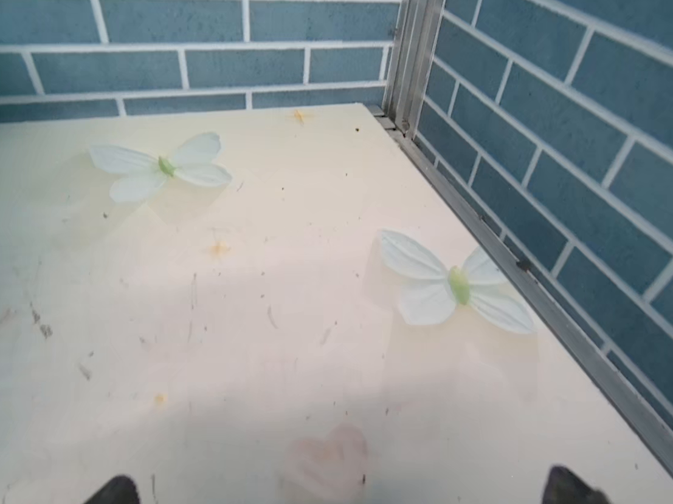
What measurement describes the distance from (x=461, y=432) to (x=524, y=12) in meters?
0.303

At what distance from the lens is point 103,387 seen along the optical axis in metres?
0.199

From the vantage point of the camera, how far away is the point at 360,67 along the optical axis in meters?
0.451

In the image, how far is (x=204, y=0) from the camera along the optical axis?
1.200 feet

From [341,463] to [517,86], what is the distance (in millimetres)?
310

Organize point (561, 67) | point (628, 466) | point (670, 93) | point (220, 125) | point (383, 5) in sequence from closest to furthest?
point (628, 466) → point (670, 93) → point (561, 67) → point (220, 125) → point (383, 5)

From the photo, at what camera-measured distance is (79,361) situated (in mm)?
207

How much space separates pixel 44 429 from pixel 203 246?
0.416 feet

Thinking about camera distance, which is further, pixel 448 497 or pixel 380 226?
pixel 380 226

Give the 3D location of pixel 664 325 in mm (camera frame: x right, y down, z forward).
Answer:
(208, 43, 262)

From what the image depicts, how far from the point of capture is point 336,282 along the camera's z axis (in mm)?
263

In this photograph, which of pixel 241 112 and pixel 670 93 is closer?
pixel 670 93

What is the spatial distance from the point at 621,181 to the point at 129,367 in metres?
0.316

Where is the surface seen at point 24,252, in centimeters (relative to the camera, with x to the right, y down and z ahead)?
(-19.5, 0.1, 25.4)

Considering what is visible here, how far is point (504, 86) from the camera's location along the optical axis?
0.361 m

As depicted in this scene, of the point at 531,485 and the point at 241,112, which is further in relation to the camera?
the point at 241,112

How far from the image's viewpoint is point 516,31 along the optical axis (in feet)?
1.112

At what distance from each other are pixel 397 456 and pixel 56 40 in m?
0.401

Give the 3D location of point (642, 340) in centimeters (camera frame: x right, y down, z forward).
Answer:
(20.6, 5.6, 27.8)

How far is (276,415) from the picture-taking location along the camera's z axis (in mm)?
197

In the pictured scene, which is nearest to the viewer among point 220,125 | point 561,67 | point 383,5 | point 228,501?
point 228,501

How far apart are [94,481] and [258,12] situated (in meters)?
0.371

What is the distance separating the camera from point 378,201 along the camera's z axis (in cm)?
33.2
